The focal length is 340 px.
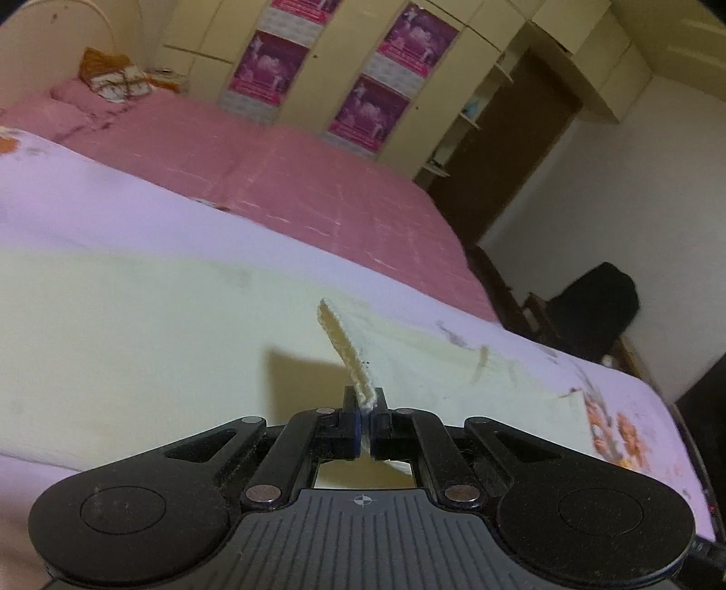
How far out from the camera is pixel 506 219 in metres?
3.013

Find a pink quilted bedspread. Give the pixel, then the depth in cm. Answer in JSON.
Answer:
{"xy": [295, 171], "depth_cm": 105.9}

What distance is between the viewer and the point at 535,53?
6.023 feet

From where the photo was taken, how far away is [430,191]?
274.6 cm

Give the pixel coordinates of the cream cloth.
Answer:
(136, 326)

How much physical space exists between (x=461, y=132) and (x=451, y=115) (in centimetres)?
46.4

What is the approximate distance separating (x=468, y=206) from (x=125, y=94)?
2.808m

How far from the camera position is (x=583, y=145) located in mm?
2241

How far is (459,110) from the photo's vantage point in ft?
6.321

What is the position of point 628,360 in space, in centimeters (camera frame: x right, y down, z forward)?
(160.5, 25.3, 154.0)

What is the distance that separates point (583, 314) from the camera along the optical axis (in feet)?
6.222

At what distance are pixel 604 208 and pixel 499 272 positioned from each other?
120.9 cm

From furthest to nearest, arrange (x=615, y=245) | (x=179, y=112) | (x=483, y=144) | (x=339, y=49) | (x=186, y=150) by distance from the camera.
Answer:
1. (x=483, y=144)
2. (x=615, y=245)
3. (x=339, y=49)
4. (x=179, y=112)
5. (x=186, y=150)

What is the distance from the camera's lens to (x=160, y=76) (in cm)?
129.8

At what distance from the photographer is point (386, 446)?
0.096 metres

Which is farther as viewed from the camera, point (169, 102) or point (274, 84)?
point (274, 84)

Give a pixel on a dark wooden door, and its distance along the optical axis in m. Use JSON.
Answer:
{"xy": [502, 149], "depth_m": 2.509}

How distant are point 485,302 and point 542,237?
1960 mm

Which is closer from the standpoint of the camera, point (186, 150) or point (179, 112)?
point (186, 150)

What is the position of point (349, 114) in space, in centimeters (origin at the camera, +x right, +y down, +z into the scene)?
(-6.6, -129.4, 188.1)
